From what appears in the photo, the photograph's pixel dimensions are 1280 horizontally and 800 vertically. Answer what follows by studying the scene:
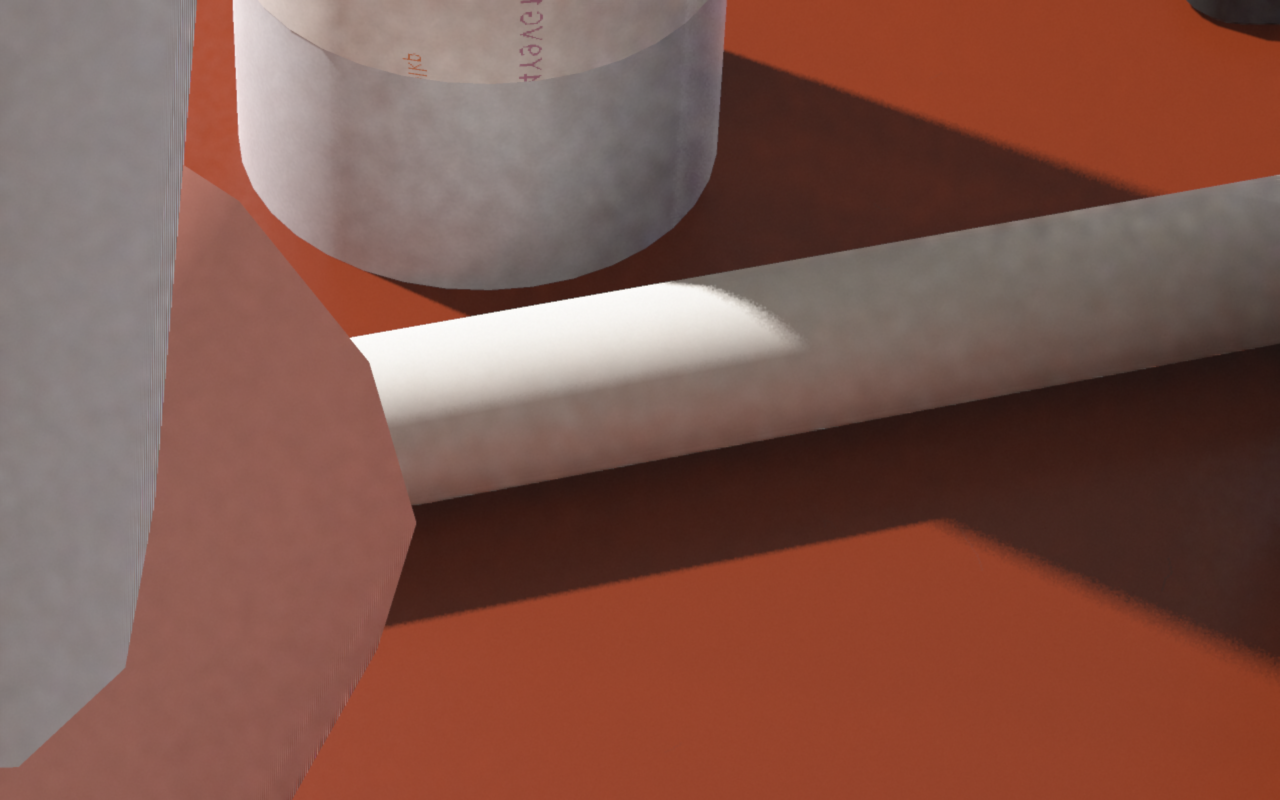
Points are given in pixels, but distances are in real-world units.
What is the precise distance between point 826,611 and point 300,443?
213 millimetres

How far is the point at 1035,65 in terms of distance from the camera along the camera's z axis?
628mm

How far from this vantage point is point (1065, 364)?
0.56 meters

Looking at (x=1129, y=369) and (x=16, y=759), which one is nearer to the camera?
(x=16, y=759)

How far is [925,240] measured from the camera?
21.99 inches

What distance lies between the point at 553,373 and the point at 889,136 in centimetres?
10.1

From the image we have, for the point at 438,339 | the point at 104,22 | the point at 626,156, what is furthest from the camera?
the point at 626,156

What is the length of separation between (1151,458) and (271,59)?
0.14 meters

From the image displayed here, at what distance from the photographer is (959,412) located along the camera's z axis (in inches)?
22.32

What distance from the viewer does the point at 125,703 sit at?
1.012 feet

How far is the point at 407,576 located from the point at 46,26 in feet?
0.98

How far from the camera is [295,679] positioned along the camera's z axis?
13.13 inches

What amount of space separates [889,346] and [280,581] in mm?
229

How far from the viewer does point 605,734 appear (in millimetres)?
518

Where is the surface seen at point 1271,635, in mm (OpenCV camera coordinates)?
(88, 33, 536)

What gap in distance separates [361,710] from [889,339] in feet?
0.31

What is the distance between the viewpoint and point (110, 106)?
0.845 ft

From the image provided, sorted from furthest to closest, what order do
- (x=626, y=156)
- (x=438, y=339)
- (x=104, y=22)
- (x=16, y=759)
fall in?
(x=626, y=156), (x=438, y=339), (x=16, y=759), (x=104, y=22)

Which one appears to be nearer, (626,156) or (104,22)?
(104,22)

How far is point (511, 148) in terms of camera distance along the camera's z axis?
22.21 inches

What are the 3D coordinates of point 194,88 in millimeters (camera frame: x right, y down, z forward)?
(-71, -50, 615)

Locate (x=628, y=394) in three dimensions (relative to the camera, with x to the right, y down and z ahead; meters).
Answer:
(-0.002, -0.001, 0.538)

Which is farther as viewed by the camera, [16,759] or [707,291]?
[707,291]
